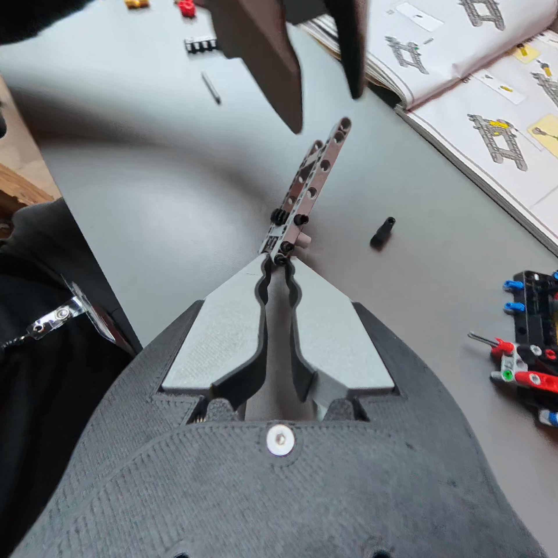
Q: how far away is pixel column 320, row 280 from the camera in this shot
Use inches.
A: 4.3 in
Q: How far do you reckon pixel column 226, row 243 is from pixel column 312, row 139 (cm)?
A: 12.0 cm
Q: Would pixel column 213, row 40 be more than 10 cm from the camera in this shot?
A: yep
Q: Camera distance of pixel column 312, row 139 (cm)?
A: 20.4 cm
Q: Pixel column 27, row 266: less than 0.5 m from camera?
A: yep
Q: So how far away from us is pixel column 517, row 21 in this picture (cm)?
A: 21.4 cm
